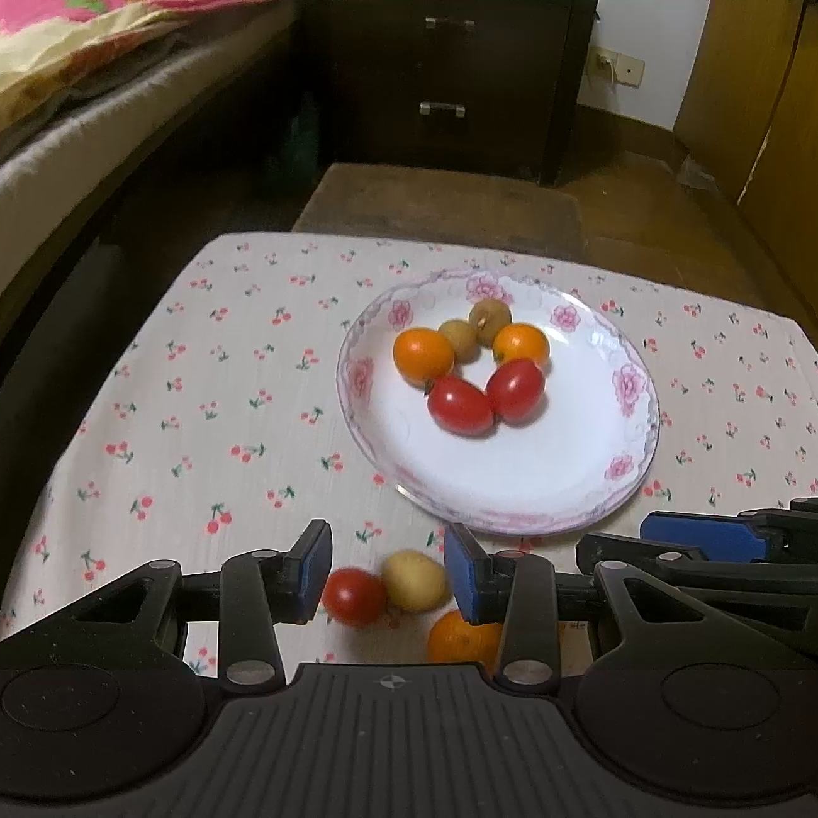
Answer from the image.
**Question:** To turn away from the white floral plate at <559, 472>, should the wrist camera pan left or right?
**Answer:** left

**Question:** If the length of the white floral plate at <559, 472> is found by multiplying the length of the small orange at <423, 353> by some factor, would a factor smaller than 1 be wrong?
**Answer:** yes

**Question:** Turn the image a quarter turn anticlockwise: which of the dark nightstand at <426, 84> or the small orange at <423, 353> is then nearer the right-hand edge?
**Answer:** the small orange

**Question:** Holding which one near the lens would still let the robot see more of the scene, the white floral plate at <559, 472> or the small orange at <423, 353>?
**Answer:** the small orange

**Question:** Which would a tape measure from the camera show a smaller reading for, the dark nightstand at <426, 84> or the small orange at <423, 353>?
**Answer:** the small orange

